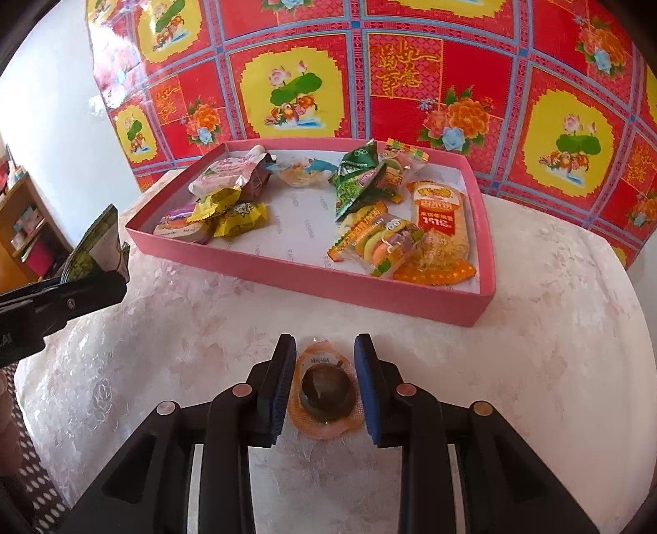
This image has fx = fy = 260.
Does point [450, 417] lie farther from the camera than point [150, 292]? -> no
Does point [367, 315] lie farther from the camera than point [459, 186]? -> no
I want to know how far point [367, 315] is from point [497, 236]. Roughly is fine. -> 13 cm
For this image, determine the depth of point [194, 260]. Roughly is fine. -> 17 cm
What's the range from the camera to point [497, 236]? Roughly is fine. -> 17 cm
